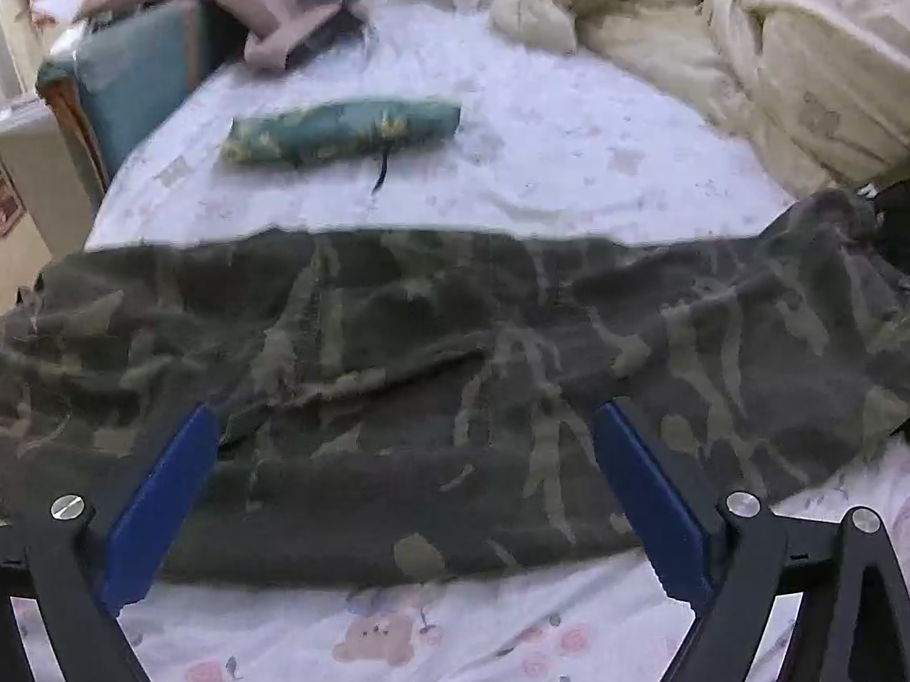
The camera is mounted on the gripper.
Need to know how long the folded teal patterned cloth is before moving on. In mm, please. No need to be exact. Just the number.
314
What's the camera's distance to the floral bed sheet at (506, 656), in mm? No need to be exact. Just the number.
193
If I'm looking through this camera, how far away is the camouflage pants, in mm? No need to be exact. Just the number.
364
